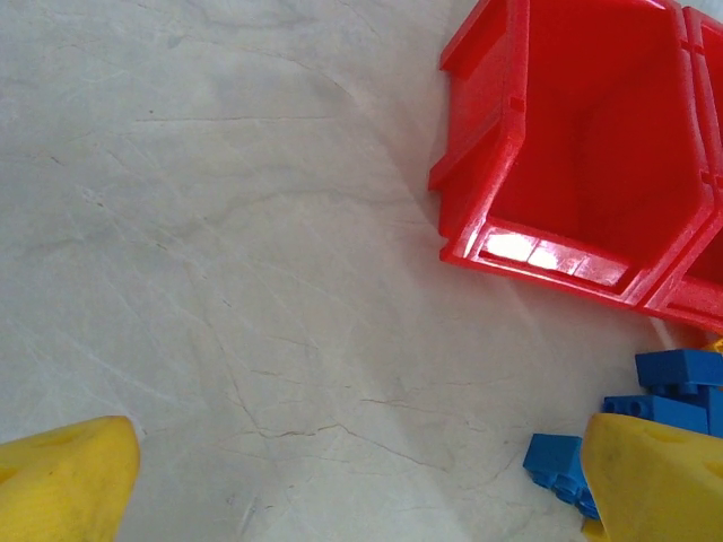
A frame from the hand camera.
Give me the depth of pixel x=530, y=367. 0.249 metres.
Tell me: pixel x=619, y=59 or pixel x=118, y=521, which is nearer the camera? Pixel x=118, y=521.
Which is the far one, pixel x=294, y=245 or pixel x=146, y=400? Pixel x=294, y=245.
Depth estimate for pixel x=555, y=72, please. 0.307 metres.
